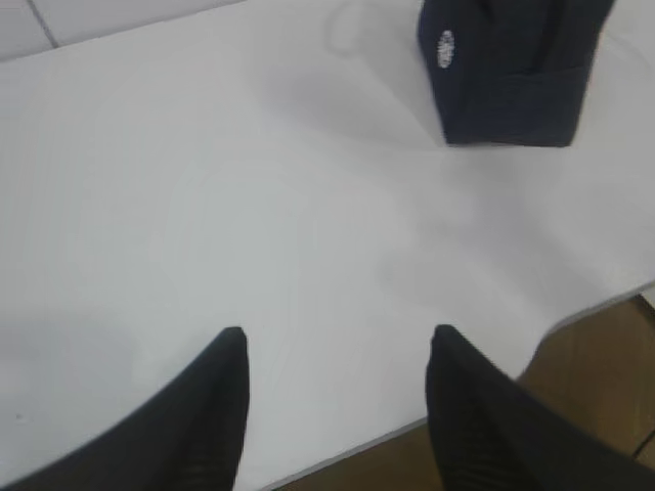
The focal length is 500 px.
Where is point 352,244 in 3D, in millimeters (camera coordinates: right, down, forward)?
(21, 14, 434)

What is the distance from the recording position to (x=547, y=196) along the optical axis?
0.453m

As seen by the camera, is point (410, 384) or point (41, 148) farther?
point (41, 148)

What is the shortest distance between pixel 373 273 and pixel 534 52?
22.5 cm

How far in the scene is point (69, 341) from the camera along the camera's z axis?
395 mm

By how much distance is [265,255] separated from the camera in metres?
0.434

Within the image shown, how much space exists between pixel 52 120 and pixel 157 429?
1.929ft

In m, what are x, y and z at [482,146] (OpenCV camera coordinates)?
(0.153, -0.081, 0.498)

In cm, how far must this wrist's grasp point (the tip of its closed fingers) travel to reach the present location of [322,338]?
26.6

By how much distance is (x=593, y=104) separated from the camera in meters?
0.524

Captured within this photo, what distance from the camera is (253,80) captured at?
1.945 ft

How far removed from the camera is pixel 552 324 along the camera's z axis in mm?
378

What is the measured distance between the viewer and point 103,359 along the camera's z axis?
1.257 ft

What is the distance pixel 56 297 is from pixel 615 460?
441 mm

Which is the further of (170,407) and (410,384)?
(410,384)

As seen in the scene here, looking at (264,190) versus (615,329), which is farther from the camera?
(615,329)

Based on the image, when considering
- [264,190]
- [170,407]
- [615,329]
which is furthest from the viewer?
[615,329]

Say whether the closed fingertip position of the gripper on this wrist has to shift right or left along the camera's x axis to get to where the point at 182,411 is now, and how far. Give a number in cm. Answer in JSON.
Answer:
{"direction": "left", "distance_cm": 2.6}

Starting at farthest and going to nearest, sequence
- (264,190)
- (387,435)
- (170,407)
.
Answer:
(264,190)
(387,435)
(170,407)

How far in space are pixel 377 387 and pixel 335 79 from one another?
1.199 feet

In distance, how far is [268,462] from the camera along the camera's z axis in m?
0.331

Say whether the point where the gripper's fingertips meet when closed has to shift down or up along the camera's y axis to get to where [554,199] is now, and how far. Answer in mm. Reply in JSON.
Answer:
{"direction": "up", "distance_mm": 61}

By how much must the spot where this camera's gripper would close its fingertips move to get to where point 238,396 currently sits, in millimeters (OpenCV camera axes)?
(-22, 0, -12)

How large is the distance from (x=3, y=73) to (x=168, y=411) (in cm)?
70.7

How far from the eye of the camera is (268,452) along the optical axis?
33.4cm

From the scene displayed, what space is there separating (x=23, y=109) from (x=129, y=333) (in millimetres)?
349

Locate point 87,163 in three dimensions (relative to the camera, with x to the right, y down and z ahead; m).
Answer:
(-0.247, -0.068, 0.521)
